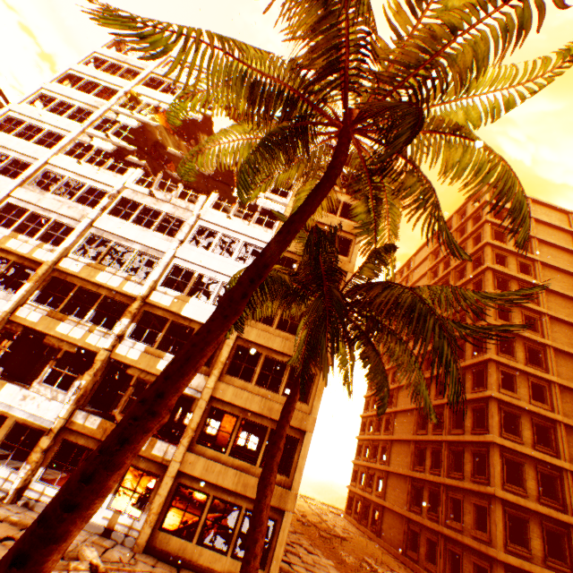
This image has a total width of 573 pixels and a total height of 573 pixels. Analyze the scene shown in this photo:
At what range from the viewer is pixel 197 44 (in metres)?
3.31

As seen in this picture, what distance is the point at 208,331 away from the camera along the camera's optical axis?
350cm

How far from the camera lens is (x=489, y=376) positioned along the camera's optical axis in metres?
21.9

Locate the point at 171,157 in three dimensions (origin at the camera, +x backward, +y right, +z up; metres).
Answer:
(-21.41, -8.60, 9.67)

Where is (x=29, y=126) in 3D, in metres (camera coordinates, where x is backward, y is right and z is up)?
(-19.00, -17.07, 10.60)

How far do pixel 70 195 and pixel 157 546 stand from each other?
21.8 meters

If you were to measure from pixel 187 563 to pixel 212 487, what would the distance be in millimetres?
2362

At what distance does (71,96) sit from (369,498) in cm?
4620

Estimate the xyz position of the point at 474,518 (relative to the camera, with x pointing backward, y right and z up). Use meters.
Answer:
(-19.02, 12.51, -15.42)

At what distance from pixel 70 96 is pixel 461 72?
2672 centimetres

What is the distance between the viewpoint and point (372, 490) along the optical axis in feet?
107

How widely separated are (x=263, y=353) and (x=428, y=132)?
11.6 metres

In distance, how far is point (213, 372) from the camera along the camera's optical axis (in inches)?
528

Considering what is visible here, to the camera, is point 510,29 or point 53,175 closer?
point 510,29

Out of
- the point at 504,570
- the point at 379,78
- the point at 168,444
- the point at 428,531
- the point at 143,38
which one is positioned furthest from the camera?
the point at 428,531

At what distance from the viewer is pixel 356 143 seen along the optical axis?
227 inches

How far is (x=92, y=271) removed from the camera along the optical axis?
1483 centimetres

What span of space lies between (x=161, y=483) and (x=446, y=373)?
12.4 m

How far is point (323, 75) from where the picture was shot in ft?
15.1

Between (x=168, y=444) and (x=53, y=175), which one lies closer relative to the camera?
(x=168, y=444)

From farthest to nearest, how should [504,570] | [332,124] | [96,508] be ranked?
[504,570], [332,124], [96,508]

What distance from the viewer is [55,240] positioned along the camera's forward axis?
67.2ft
